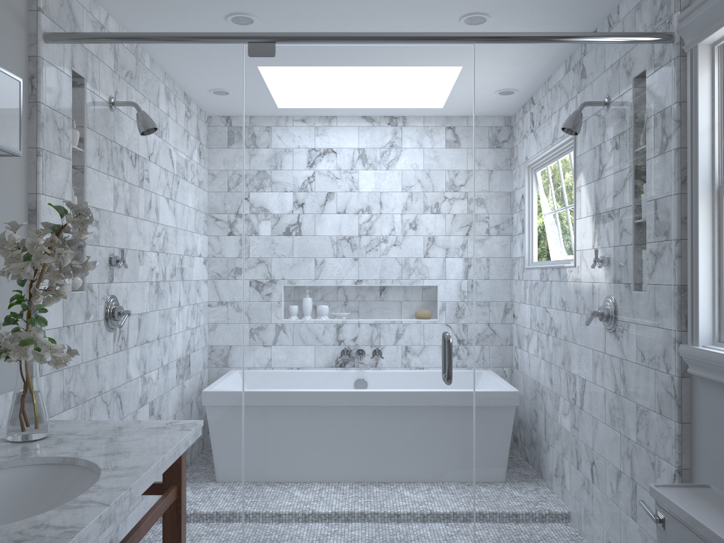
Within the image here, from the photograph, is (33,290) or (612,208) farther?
(612,208)

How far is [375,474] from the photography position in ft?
16.7

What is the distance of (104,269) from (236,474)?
6.68 feet

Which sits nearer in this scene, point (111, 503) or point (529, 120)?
point (111, 503)

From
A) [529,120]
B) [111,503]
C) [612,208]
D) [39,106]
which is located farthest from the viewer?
[529,120]

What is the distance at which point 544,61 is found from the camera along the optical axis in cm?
669

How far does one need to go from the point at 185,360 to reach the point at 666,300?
13.7ft

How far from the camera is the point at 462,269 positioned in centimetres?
661

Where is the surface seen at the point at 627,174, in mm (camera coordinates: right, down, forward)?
(2368, -861, 5592)

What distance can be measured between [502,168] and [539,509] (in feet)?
12.4

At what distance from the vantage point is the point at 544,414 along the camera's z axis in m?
5.51

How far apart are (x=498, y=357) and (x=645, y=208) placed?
6.52 feet

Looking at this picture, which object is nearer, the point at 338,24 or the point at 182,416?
the point at 338,24

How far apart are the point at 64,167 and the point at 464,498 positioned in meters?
4.34

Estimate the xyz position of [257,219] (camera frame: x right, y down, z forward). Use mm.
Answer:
(-1146, -567, 6843)

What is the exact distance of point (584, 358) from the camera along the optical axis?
5188 millimetres

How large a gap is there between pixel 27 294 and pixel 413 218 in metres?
4.96

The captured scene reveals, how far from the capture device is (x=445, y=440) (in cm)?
523

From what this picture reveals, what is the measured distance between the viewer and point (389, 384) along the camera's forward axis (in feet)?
19.7

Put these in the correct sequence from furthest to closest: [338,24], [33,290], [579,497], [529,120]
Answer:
[529,120] → [579,497] → [338,24] → [33,290]

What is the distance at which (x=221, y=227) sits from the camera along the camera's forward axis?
685 cm

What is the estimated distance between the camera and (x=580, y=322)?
17.6 feet

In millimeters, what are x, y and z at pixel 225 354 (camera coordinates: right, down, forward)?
(-1373, 833, 6290)
